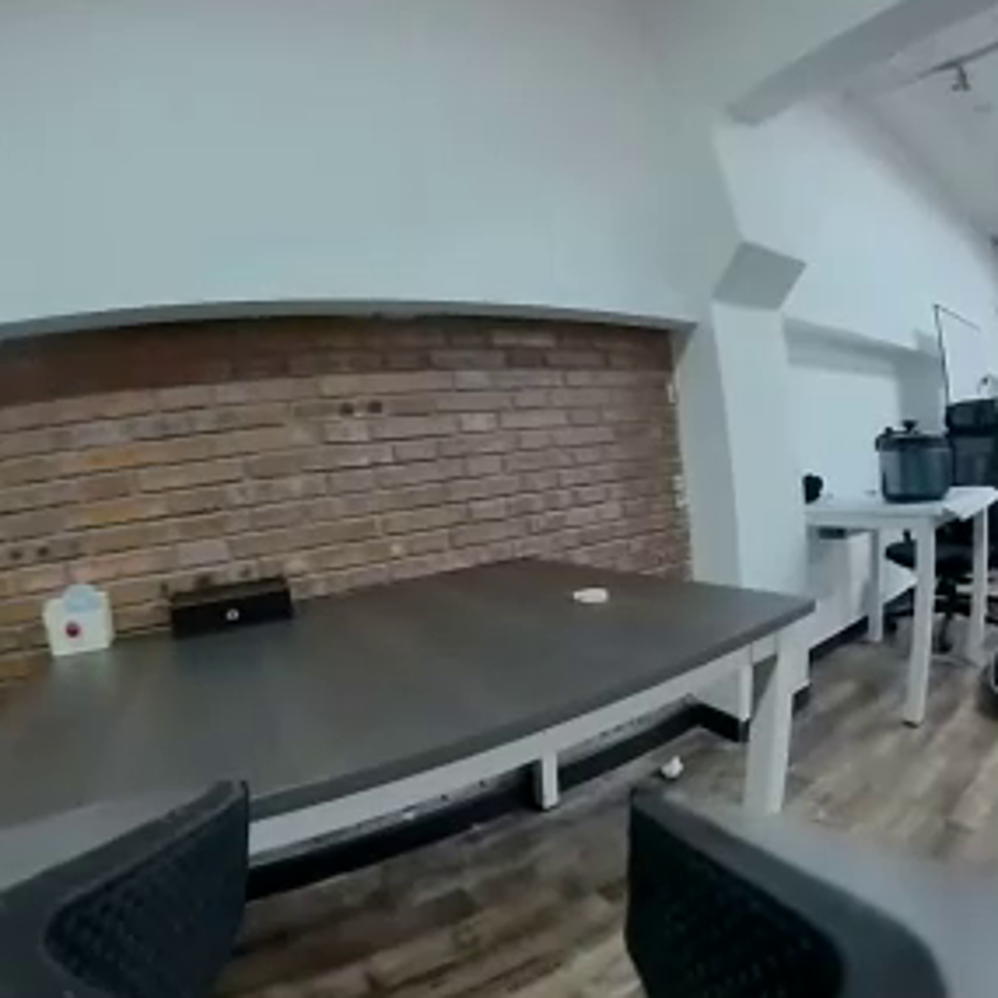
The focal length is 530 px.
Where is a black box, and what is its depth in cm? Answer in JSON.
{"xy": [222, 604], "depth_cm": 101.9}
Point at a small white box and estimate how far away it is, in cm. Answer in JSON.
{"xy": [82, 611], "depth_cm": 95.4}
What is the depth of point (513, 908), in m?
1.072
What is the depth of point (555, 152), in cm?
133.9
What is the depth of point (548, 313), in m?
1.382
